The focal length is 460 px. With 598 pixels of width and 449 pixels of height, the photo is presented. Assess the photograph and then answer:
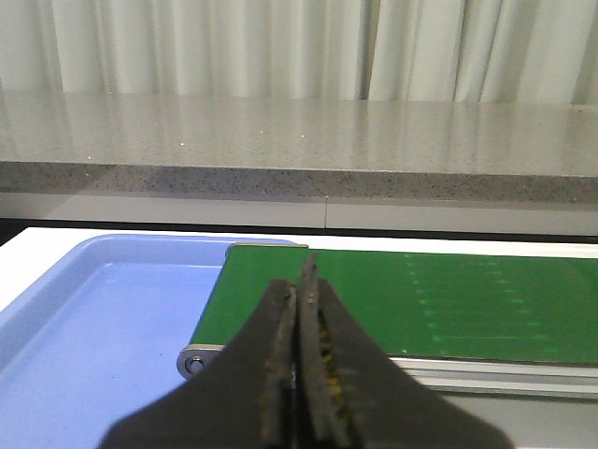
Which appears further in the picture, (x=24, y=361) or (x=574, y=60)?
(x=574, y=60)

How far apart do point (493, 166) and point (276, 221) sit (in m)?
0.30

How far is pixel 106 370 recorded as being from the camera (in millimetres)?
373

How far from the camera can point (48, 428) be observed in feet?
1.05

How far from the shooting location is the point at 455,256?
1.414 feet

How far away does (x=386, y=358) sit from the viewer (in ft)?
0.26

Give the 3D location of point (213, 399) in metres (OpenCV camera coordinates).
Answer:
(-0.012, 0.028, 0.065)

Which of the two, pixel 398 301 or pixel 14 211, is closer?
pixel 398 301

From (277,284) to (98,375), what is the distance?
318 mm

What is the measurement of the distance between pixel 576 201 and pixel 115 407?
57.6cm

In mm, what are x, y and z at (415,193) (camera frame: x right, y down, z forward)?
(152, -14, 604)

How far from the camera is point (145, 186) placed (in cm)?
61.4

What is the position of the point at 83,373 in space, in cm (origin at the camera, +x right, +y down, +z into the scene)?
(-17.3, 13.6, 37.0)

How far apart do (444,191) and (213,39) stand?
31.56 inches

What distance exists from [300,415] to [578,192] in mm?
625

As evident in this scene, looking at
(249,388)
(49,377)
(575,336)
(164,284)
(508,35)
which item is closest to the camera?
(249,388)

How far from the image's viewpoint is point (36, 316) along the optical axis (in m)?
0.42

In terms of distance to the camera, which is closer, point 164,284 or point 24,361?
point 24,361

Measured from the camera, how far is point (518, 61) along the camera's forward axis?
1172 mm

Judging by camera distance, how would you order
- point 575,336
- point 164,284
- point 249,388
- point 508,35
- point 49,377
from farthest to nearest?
1. point 508,35
2. point 164,284
3. point 49,377
4. point 575,336
5. point 249,388

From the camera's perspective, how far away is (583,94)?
1181 mm

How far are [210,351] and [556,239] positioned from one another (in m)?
0.53

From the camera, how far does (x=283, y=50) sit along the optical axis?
3.858 ft
